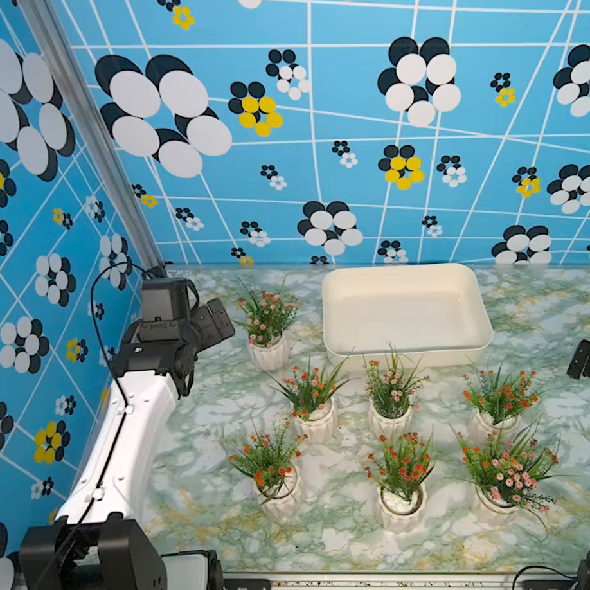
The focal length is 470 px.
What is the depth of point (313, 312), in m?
1.136
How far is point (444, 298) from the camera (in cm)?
115.5
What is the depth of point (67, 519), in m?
0.414
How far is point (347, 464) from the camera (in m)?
0.907
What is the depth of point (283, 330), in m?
1.004
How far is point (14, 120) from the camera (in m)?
0.768
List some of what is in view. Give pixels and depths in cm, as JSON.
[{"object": "middle centre potted gypsophila", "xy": [391, 386], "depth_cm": 85.9}, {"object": "front left potted gypsophila", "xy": [271, 461], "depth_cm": 78.7}, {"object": "front centre potted gypsophila", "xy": [403, 467], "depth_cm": 74.4}, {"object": "front right pink potted gypsophila", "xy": [507, 473], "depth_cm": 73.4}, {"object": "white plastic storage box", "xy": [436, 313], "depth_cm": 115.1}, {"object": "middle left potted gypsophila", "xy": [311, 391], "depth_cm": 85.0}]
